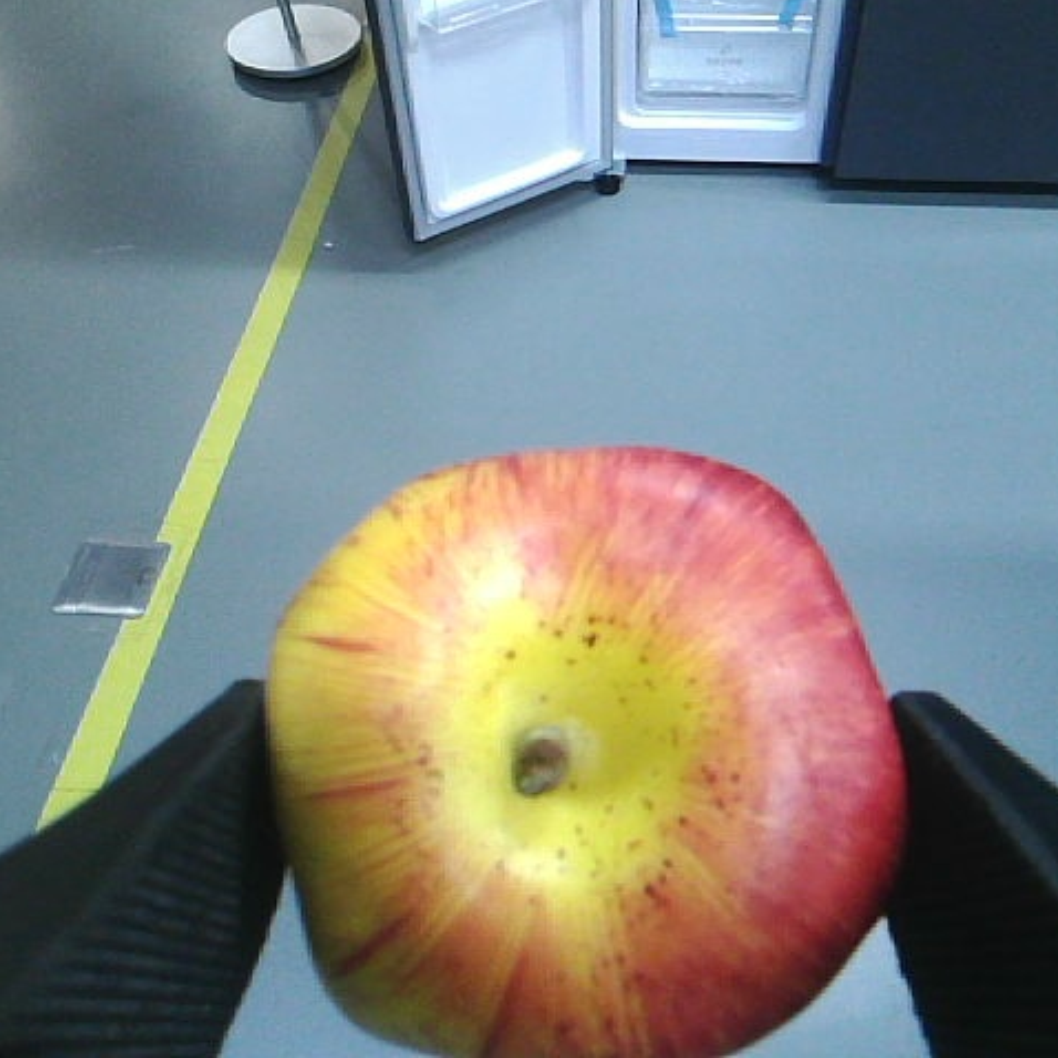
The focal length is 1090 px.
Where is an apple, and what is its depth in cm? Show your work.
Pixel: (587, 749)
Edges: (273, 752), (899, 752)
Span in pixels = 899 - 273 = 626 px
Actual span: about 6.1 cm
Distance = focal length * actual span / span in pixels = 1090 * 6.1 / 626 = 10.6 cm
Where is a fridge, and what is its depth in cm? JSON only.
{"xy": [519, 96], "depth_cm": 171.2}
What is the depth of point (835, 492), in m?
1.47
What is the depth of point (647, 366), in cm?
164.7
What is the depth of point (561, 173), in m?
1.85
